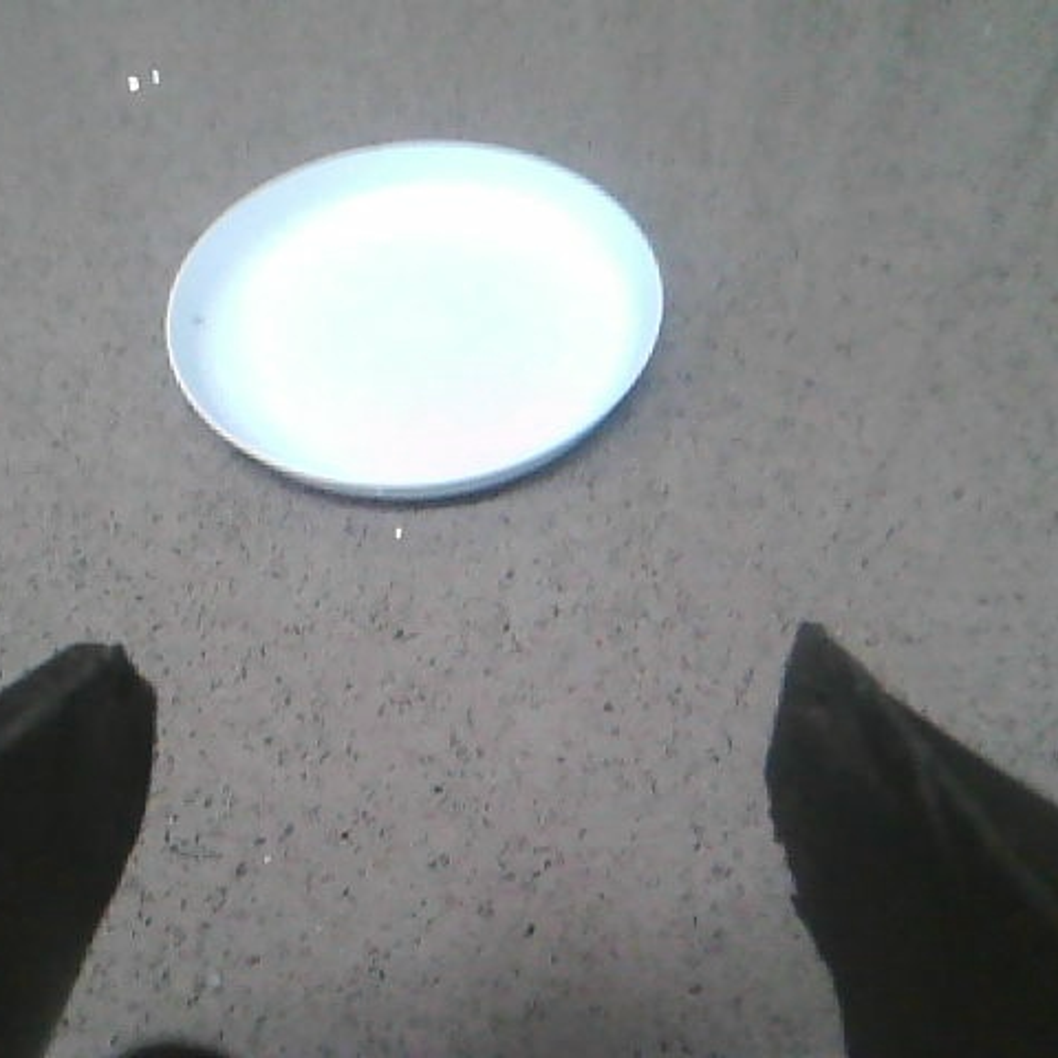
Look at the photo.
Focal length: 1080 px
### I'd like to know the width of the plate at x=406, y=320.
180 mm.

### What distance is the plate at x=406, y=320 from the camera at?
420 mm.

